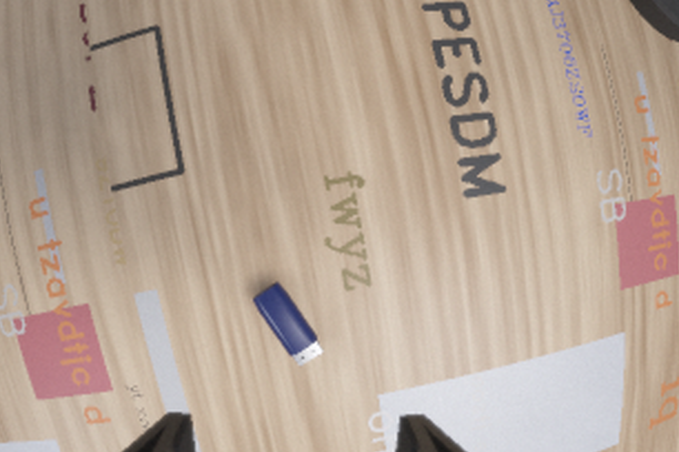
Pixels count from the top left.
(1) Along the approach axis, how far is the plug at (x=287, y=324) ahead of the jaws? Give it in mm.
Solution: around 102 mm
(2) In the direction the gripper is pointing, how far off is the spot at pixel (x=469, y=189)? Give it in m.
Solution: around 0.12 m
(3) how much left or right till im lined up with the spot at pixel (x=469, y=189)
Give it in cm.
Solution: right: 8 cm
